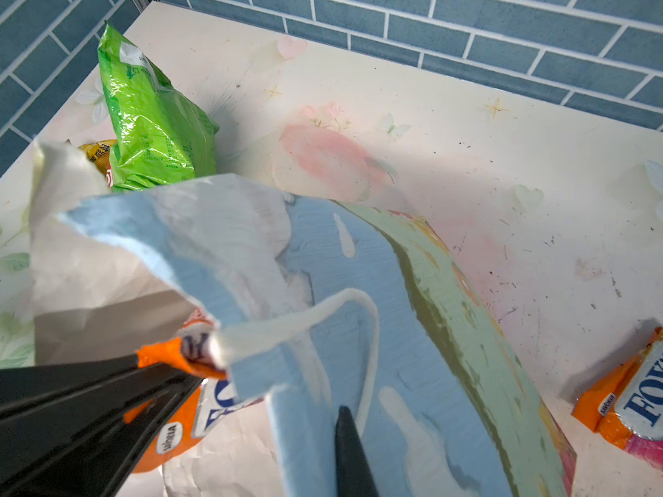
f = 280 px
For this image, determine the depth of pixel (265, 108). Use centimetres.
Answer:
44.3 cm.
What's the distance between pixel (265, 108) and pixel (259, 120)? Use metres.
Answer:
0.023 m.
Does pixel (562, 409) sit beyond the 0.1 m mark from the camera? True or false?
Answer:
True.
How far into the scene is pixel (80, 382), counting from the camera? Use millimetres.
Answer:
80 mm.
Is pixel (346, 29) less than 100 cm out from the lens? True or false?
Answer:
True.
